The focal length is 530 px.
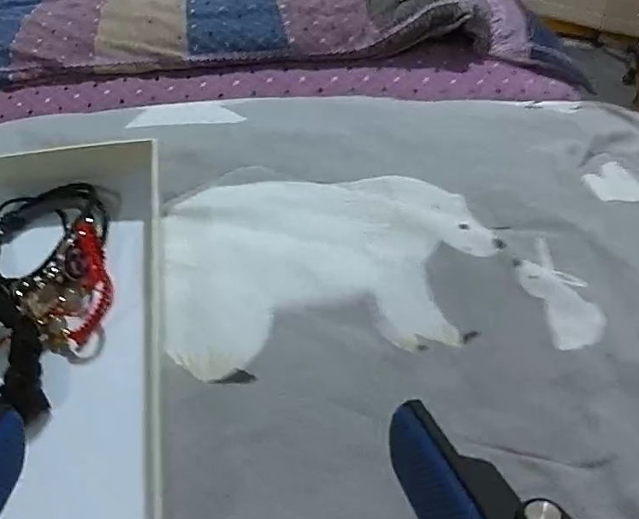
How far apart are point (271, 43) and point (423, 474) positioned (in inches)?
31.96

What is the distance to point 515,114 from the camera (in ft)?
1.140

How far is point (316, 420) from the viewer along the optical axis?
0.197 meters

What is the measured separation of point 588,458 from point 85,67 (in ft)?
2.807

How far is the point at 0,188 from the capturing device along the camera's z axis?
0.765 feet

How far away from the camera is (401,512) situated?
0.178 meters

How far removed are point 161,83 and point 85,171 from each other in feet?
1.997

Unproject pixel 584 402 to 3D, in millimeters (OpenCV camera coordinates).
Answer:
(124, 63, 213)

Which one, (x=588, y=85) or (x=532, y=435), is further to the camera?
(x=588, y=85)

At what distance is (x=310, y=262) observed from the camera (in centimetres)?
24.5

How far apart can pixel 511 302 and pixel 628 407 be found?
8.0cm

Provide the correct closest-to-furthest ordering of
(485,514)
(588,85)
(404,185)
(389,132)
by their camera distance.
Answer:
1. (485,514)
2. (404,185)
3. (389,132)
4. (588,85)

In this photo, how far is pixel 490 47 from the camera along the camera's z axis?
2.967 ft

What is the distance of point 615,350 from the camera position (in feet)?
0.757

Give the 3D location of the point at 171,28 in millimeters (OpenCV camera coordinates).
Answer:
(-234, -390, 799)

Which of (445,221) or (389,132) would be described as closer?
(445,221)

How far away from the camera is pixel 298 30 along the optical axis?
820 millimetres

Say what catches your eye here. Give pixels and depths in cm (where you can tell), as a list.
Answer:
- grey polar-bear bedspread [459, 383]: 21.3 cm
- tray [145, 383]
